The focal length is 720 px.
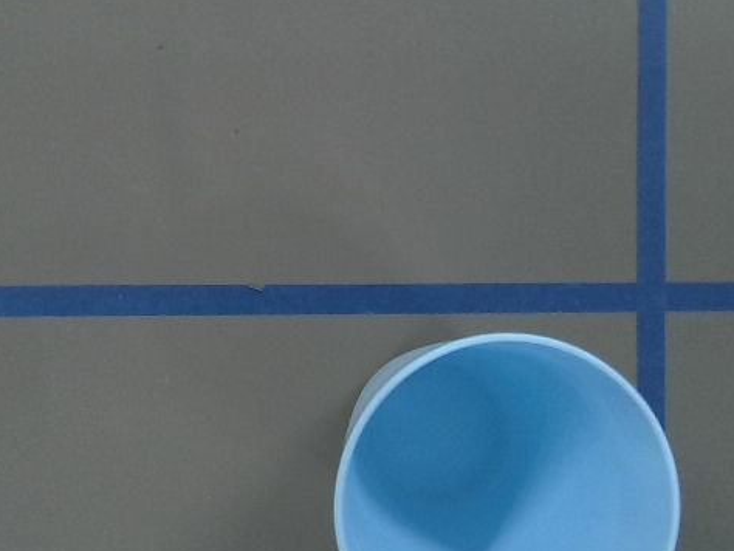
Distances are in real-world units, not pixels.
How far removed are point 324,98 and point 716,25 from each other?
5.38 inches

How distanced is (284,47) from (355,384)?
0.371 ft

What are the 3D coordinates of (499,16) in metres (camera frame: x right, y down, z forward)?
(0.044, -0.086, 0.242)

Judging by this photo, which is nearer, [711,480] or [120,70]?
[120,70]

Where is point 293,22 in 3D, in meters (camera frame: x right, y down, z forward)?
(-0.024, -0.082, 0.235)

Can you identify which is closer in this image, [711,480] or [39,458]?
[39,458]

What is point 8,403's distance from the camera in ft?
0.739

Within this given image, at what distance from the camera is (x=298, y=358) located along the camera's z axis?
0.235 metres

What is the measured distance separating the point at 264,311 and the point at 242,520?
6.9 cm

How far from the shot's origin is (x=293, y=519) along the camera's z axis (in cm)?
23.6

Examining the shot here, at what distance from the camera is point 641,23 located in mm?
246

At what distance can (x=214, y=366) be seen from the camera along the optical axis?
0.762 ft

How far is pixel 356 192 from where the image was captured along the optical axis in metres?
0.237

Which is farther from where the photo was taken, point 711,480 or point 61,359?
point 711,480

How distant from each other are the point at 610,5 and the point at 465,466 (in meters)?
0.162

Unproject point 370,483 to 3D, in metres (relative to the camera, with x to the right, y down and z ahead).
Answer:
(0.001, 0.067, 0.230)

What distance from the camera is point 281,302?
234 mm

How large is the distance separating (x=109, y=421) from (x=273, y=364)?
56 millimetres

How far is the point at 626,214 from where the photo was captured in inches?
9.71

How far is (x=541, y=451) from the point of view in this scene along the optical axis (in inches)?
8.51

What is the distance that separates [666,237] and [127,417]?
18.9 centimetres
